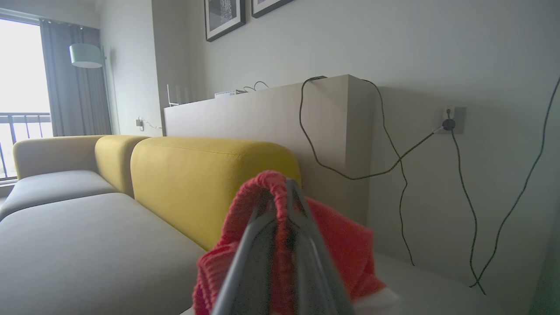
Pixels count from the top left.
How far does the yellow backrest @ column 197, row 183 lie from the point of view of this shot? Reply in plain English.
Answer:
The yellow backrest @ column 197, row 183 appears at a camera distance of 71.8 cm.
I'm wondering how far the spot at pixel column 376, row 112 is from the yellow backrest @ column 197, row 183. Reply in plain English.
Answer:
Between the yellow backrest @ column 197, row 183 and the spot at pixel column 376, row 112, the distance is 68.4 cm.
does the camera sit more than 70 cm from the spot at pixel column 182, row 78
Return a boolean.
Answer:
true
Which sits further from the lens, the spot at pixel column 79, row 155 or the spot at pixel column 273, row 13? Reply in plain English.
Answer:
Of the two, the spot at pixel column 273, row 13 and the spot at pixel column 79, row 155, the farther is the spot at pixel column 79, row 155.
I want to know how far the spot at pixel column 91, row 91 is from the spot at pixel column 83, row 250. Reply in plain English.
Answer:
The estimated distance from the spot at pixel column 83, row 250 to the spot at pixel column 91, row 91 is 251.8 cm.
What's the depth of the spot at pixel column 331, row 95 in this frame? Reply in plain English.
Answer:
In this image, the depth of the spot at pixel column 331, row 95 is roughly 66.3 cm.
Let me know the depth of the spot at pixel column 83, row 250. Reply in plain English.
Answer:
The scene depth at the spot at pixel column 83, row 250 is 62.4 cm.
which is nearer, the spot at pixel column 91, row 91 or the spot at pixel column 376, row 112
Reply in plain English.
Answer:
For the spot at pixel column 91, row 91 versus the spot at pixel column 376, row 112, closer to the camera is the spot at pixel column 376, row 112.
